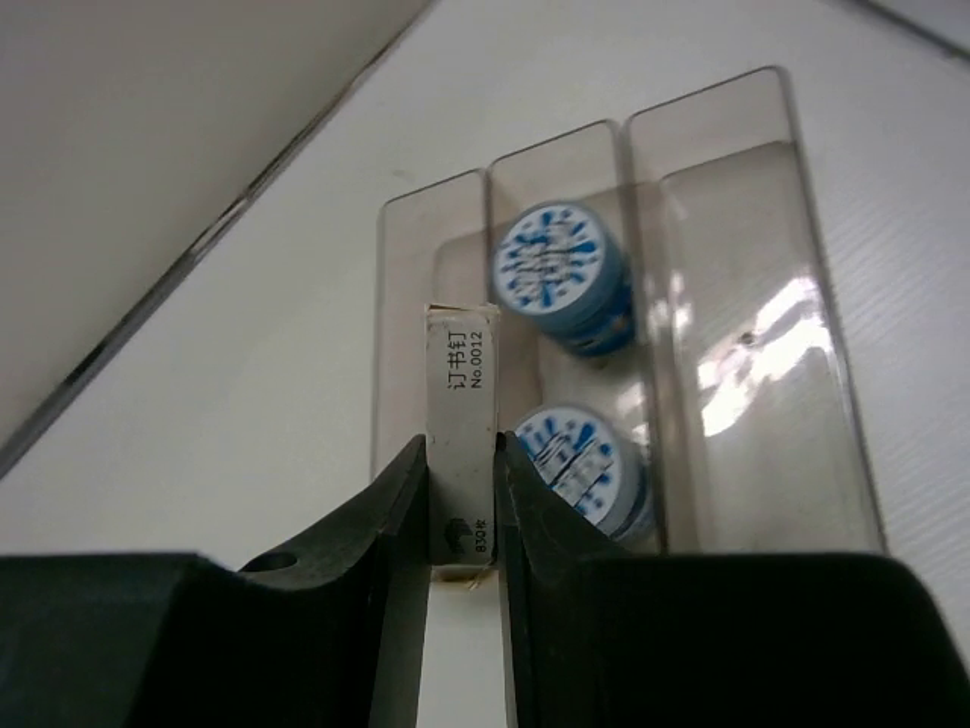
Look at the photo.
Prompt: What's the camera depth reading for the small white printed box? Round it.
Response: 12 cm

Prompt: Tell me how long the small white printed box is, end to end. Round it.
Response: 5 cm

